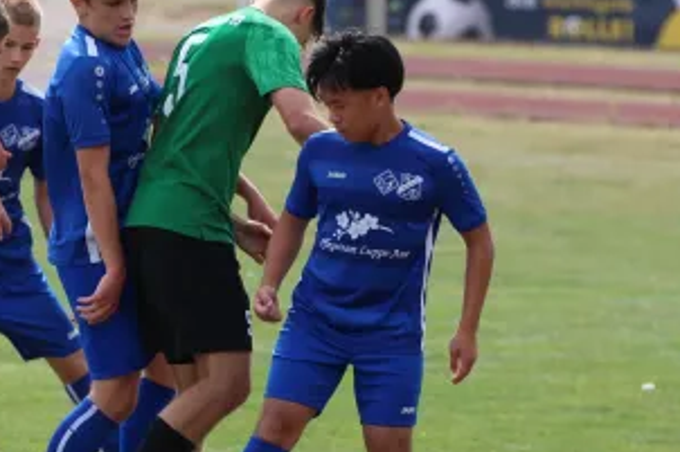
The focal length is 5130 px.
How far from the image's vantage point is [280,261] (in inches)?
611

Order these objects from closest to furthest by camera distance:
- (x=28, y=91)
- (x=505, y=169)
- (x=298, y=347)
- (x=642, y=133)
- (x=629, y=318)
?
1. (x=298, y=347)
2. (x=28, y=91)
3. (x=629, y=318)
4. (x=505, y=169)
5. (x=642, y=133)

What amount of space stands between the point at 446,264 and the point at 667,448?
13758 millimetres

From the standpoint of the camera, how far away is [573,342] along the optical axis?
28007mm

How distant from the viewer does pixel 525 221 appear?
41.2 m

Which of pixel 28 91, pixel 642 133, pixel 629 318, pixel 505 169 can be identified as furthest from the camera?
pixel 642 133

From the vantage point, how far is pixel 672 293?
1278 inches

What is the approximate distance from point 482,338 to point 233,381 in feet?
41.3

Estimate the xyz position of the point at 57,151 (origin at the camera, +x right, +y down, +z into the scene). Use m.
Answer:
(-0.90, -0.24, 16.25)

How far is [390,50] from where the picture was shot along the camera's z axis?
1510cm

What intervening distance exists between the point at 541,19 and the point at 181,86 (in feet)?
205

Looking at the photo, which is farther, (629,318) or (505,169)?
(505,169)

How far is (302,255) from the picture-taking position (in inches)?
1368

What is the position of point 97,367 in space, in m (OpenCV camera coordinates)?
(-0.76, 0.45, 16.16)

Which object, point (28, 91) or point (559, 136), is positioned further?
point (559, 136)

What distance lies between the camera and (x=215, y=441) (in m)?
21.6

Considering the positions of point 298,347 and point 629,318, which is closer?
point 298,347

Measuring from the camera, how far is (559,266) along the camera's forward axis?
3539 cm

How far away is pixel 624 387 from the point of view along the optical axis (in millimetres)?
24895

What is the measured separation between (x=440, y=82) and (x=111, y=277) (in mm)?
53427

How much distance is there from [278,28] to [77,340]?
3304 mm

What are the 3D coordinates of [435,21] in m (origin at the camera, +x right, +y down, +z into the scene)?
(1.47, -3.15, 78.96)

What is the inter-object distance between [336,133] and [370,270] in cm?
43
